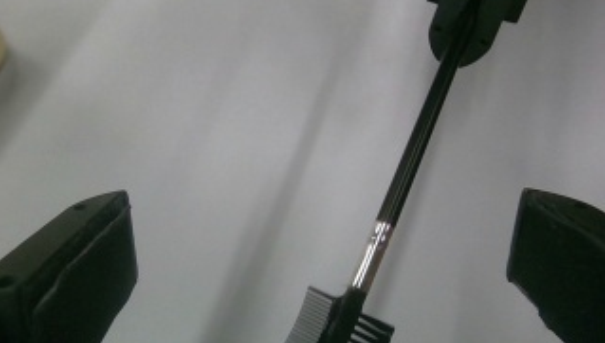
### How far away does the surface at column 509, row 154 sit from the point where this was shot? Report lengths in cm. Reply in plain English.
The surface at column 509, row 154 sits 20.1 centimetres from the camera.

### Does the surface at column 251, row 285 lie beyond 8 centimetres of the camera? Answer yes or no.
Yes.

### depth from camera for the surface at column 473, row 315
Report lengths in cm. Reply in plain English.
The estimated depth of the surface at column 473, row 315 from the camera is 16.7 centimetres.

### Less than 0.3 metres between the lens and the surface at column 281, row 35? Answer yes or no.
Yes.

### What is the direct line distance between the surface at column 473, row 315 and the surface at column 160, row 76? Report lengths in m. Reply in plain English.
The actual distance between the surface at column 473, row 315 and the surface at column 160, row 76 is close to 0.176 metres.

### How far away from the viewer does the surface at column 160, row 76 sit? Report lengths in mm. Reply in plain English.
In this image, the depth of the surface at column 160, row 76 is roughly 199 millimetres.

